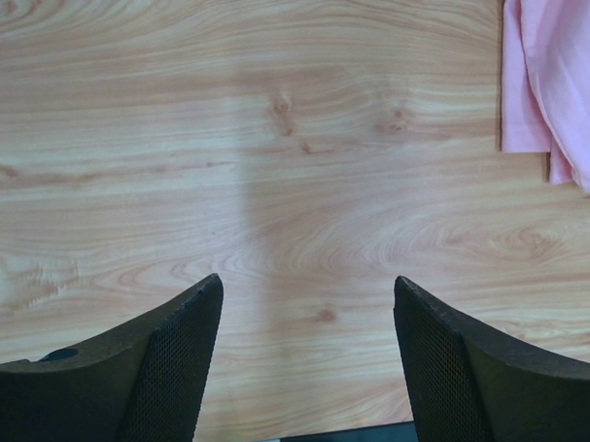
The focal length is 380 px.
1. Please report the distance between the lens and the pink cloth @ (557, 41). (Unit: centimeters) Roughly is fine.
Around 28 centimeters.
2. Give me the side offset to the pink cloth, measured from the fingertips. (Unit: centimeters) Roughly is fine.
Right: 19 centimeters.
